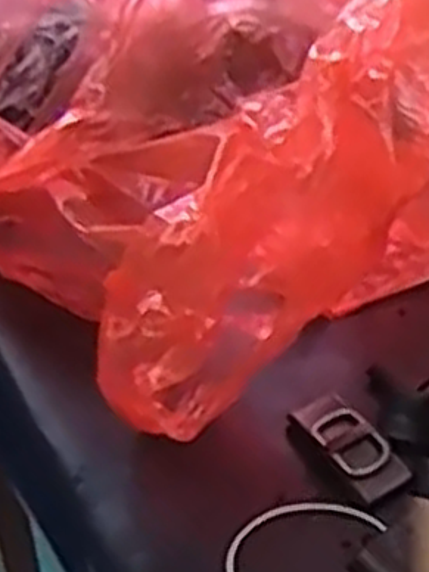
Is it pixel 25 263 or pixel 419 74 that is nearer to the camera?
pixel 419 74

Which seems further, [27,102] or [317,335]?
[27,102]

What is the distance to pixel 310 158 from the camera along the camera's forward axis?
42.9 cm

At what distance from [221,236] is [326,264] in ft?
0.151

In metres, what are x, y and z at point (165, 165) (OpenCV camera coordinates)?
(-0.025, -0.062, 0.563)

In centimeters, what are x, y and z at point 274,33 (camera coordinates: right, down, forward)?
(3.8, -15.8, 68.9)

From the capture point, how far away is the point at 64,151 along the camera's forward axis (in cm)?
56.6

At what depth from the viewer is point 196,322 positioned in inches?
17.62

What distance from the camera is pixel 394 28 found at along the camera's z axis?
1.511 feet

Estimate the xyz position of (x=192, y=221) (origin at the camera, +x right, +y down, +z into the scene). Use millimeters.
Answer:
(-9, -27, 465)

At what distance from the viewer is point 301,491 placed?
0.474m

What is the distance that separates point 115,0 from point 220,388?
9.36 inches

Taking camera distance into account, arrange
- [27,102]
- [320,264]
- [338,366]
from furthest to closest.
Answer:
1. [27,102]
2. [338,366]
3. [320,264]

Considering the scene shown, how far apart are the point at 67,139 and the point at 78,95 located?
2.5 cm

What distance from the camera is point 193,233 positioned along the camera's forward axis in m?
0.462

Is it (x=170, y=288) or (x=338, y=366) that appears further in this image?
(x=338, y=366)

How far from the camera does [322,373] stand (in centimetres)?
54.2

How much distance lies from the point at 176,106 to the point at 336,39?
215 mm

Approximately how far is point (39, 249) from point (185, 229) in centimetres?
14.2

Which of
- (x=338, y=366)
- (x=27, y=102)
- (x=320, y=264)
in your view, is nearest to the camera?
(x=320, y=264)

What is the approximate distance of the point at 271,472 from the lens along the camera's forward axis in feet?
1.590

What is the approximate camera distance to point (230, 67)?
686 mm

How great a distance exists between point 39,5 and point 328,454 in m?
0.301
